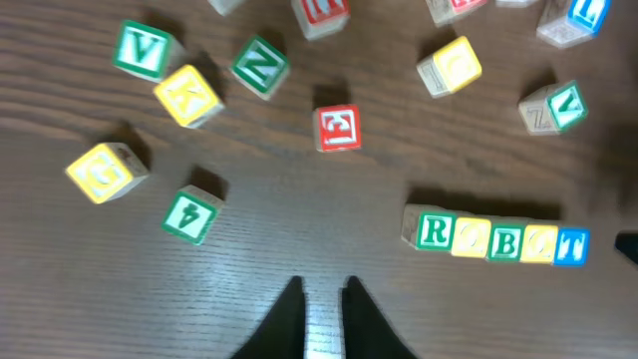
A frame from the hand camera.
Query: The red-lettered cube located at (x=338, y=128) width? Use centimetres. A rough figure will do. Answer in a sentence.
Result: To fit around the red-lettered cube located at (x=338, y=128), the fingers should spread 3 centimetres.
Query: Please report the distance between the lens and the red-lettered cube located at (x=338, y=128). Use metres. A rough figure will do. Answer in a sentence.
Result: From where the picture was taken, the red-lettered cube located at (x=338, y=128) is about 0.23 metres away.
